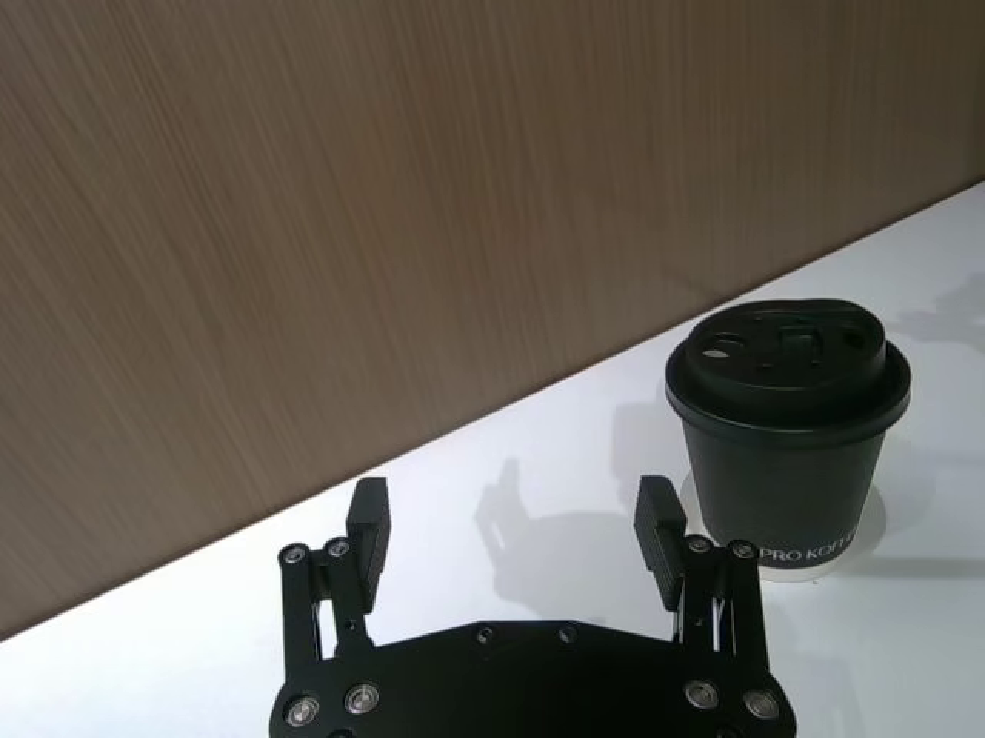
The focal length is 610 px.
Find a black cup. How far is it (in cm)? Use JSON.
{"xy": [788, 391], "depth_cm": 20.1}
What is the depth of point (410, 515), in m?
0.36
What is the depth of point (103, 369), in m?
0.31
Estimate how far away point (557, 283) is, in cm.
42.5
